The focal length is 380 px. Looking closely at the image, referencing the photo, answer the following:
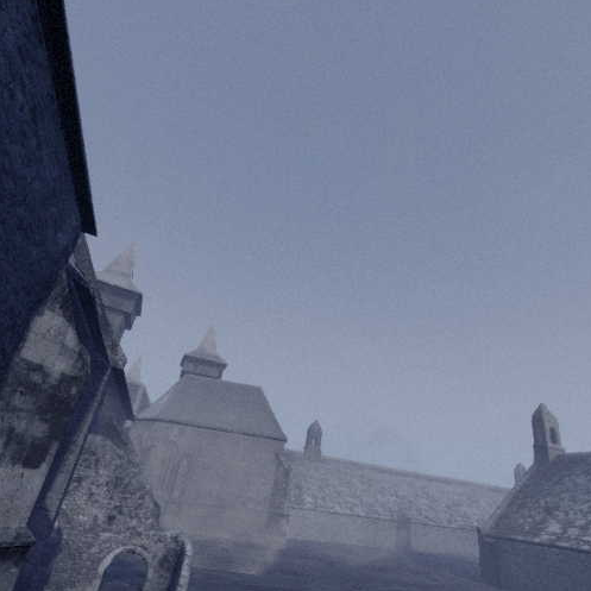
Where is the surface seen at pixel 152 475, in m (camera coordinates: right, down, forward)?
(-10.16, 13.06, 27.40)

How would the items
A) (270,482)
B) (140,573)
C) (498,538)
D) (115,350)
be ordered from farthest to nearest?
(270,482) → (498,538) → (140,573) → (115,350)

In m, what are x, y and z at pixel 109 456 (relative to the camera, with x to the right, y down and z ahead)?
(-6.30, 5.57, 13.20)

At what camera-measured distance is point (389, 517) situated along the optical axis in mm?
40839

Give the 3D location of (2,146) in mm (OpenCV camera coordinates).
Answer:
(-3024, -1520, 4298)

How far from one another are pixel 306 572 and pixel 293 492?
69.5 feet

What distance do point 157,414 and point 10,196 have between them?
92.3 feet

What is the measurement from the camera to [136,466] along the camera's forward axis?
13.4m

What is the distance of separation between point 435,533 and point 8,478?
160 ft

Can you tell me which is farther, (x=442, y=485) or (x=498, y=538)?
(x=442, y=485)

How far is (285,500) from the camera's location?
27063 millimetres

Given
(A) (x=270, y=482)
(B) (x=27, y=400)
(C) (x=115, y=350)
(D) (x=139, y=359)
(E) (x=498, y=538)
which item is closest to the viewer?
(B) (x=27, y=400)

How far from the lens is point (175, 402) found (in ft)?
102

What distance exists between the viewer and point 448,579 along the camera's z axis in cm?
2307

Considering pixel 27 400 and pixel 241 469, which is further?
pixel 241 469

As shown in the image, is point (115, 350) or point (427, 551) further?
point (427, 551)

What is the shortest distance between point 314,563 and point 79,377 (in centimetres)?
2336

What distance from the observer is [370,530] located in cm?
3965

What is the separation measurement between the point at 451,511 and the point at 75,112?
5481 cm

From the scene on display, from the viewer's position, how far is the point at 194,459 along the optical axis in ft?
92.7

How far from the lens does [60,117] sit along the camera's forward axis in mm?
5386

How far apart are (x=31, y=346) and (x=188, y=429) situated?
25.2 m

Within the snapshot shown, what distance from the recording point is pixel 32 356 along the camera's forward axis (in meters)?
6.23
